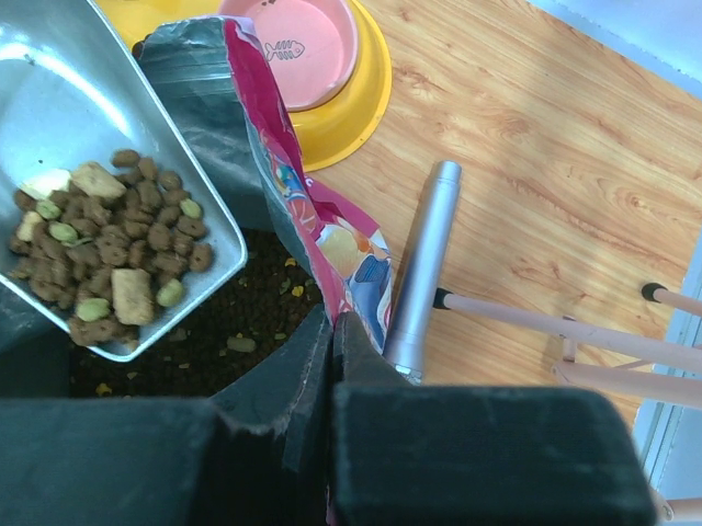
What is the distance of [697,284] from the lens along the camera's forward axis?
1.698ft

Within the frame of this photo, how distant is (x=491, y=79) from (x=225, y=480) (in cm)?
52.7

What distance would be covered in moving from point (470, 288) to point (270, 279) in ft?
0.700

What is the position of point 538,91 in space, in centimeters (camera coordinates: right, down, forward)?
(20.2, -18.5, 50.3)

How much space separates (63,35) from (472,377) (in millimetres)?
413

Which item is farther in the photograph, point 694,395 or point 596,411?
point 694,395

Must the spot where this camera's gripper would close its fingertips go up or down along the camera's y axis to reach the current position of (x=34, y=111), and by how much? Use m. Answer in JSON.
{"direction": "up", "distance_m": 0.071}

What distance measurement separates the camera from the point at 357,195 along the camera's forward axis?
0.460m

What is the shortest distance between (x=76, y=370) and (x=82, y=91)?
22.7 cm

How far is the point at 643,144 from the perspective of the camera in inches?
20.24

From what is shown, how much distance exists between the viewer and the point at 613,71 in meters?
0.519

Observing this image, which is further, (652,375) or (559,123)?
(559,123)

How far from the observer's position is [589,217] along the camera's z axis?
1.621 ft

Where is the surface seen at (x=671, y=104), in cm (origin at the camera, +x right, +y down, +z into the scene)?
(36.4, -18.0, 52.5)

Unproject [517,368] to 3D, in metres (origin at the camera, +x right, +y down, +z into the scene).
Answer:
(0.164, 0.105, 0.463)

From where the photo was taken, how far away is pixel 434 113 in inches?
18.99

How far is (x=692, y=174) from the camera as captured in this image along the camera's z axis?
0.519 m

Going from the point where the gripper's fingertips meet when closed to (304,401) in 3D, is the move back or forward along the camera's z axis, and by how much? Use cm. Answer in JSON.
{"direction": "back", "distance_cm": 7.1}

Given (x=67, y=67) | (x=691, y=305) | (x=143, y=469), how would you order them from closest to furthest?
(x=143, y=469) → (x=67, y=67) → (x=691, y=305)

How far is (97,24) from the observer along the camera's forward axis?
0.148 m

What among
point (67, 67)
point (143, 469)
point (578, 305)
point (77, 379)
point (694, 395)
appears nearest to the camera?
point (143, 469)

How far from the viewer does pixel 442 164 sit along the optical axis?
45.6 cm

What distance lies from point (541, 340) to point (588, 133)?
0.231 m

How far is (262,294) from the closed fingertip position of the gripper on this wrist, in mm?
208

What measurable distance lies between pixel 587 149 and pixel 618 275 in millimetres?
139

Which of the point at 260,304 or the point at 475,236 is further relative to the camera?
the point at 475,236

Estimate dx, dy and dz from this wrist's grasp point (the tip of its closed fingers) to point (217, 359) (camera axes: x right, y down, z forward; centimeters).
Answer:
(-9.2, 5.3, 19.3)
